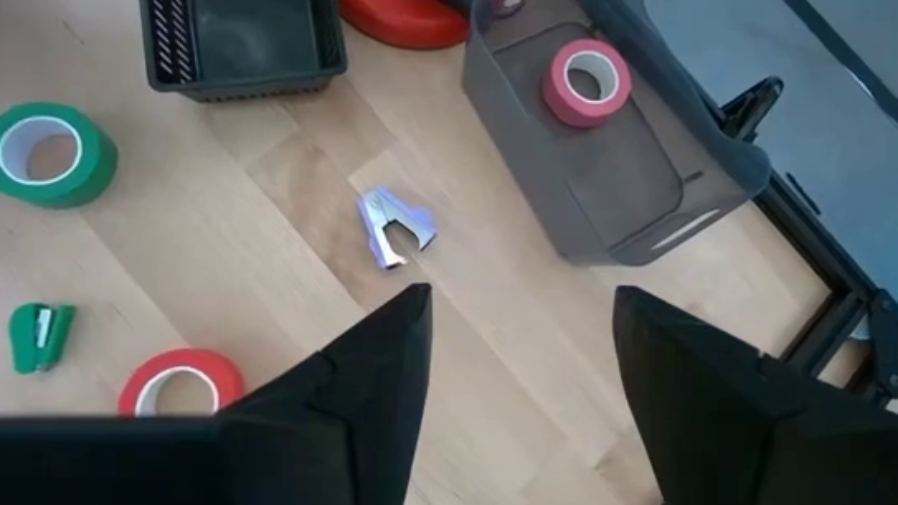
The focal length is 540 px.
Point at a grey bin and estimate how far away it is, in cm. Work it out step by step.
Location: (629, 184)
Edges: (507, 164), (676, 59)
Span in pixels = sqrt((676 - 507)^2 + (164 - 59)^2) = 199 px
Real span ≈ 15.1 cm
Distance = focal length * real span / span in pixels = 540 * 15.1 / 199 = 41.0 cm
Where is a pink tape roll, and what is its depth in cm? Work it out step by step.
Location: (588, 55)
Edges: (555, 114), (616, 52)
Span in pixels = sqrt((616 - 555)^2 + (114 - 52)^2) = 87 px
Real span ≈ 6.7 cm
Distance = focal length * real span / span in pixels = 540 * 6.7 / 87 = 41.6 cm
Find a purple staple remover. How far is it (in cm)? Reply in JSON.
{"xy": [383, 210], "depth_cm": 35.9}
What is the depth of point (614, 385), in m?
0.382
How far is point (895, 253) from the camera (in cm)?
152.3
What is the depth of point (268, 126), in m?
0.369
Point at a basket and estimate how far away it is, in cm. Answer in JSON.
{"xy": [243, 40], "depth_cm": 37.7}
